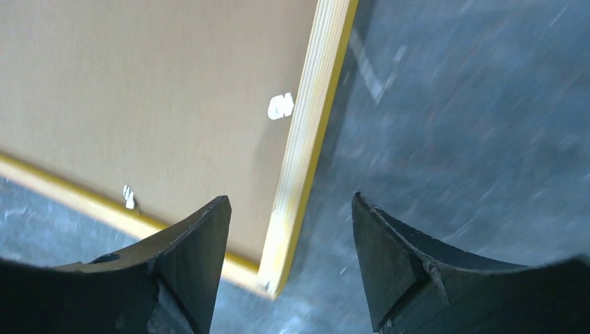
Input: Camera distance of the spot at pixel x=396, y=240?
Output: 8.8 centimetres from the camera.
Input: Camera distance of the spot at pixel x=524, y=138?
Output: 14.2 centimetres from the camera.
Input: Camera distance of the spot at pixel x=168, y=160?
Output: 20.4 centimetres from the camera.
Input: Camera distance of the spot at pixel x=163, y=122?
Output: 19.7 centimetres from the camera.
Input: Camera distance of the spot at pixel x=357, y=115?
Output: 16.5 centimetres from the camera.
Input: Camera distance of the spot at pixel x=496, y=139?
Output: 14.6 centimetres from the camera.
